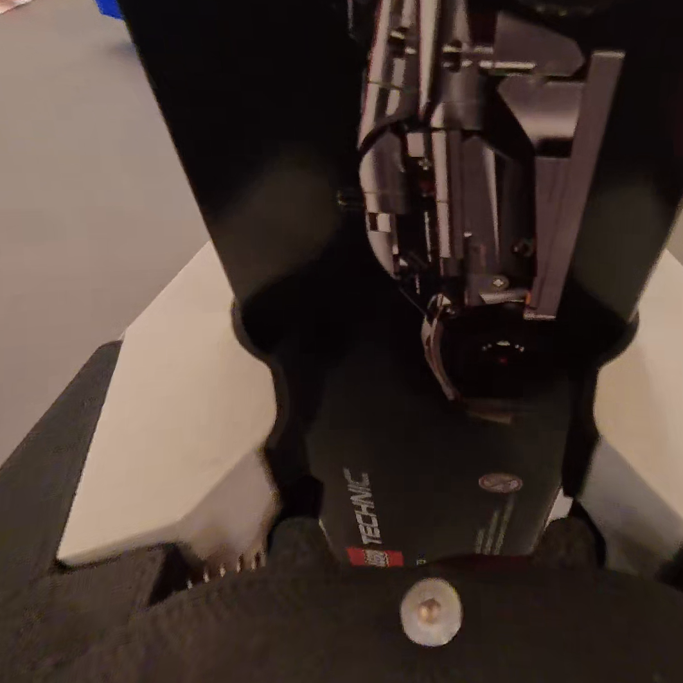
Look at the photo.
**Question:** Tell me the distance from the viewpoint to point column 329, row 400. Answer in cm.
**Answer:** About 10.8 centimeters.

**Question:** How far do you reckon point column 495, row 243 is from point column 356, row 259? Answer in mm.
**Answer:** About 21 millimeters.

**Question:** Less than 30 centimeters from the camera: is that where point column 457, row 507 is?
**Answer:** Yes.

